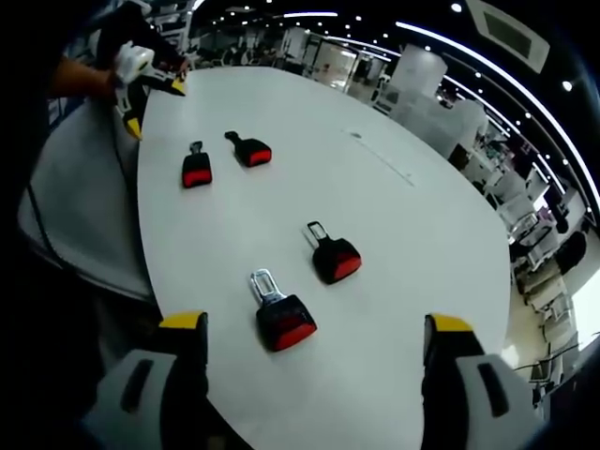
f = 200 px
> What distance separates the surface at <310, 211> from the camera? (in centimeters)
Approx. 30.3 cm.
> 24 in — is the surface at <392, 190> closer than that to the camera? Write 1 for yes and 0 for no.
1
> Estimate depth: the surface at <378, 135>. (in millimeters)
Approx. 648 mm.
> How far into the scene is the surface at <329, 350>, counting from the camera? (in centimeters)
Approx. 18.3 cm.
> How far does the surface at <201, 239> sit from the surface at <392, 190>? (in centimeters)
Approx. 38.9 cm.
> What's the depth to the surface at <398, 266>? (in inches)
Approx. 10.9 in.
